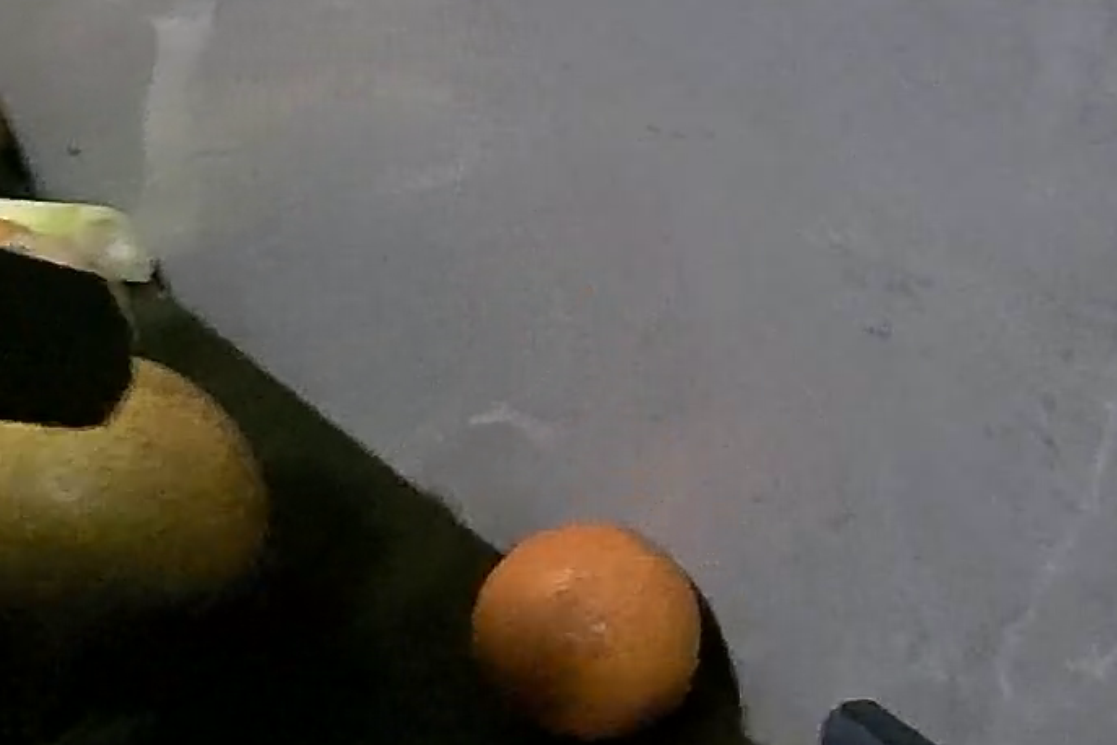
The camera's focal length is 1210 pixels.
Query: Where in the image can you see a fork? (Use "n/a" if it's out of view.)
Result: n/a
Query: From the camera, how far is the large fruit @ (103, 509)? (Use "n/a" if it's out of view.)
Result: 18.5 cm
